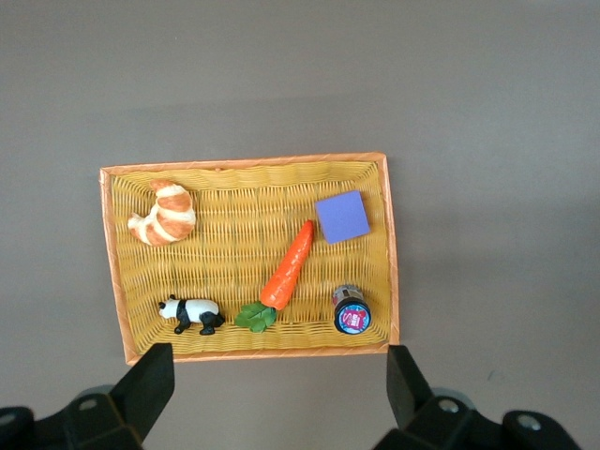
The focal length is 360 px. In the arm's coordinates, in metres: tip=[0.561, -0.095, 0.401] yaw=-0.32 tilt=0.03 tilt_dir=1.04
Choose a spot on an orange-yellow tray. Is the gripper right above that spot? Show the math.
Orange-yellow tray: pixel (384, 234)
Where the gripper would land: (295, 256)
Error right in the picture ~ 0.127 m
Error up in the picture ~ 0.031 m
Picture right, in the arm's axes = (cos(yaw), sin(yaw)) = (cos(-0.32), sin(-0.32)) = (0.949, -0.315)
Picture up, in the arm's axes = (-sin(yaw), cos(yaw)) = (0.315, 0.949)
Move = error right * picture right + error up * picture up = 0.127 * (0.949, -0.315) + 0.031 * (0.315, 0.949) = (0.130, -0.011) m
Target = tip + move = (0.561, -0.095) + (0.130, -0.011) = (0.691, -0.106) m
Length of the move = sqrt(0.130**2 + (-0.011)**2) = 0.130 m
Lined up (within 0.02 m)? 0.130 >= 0.02, so no
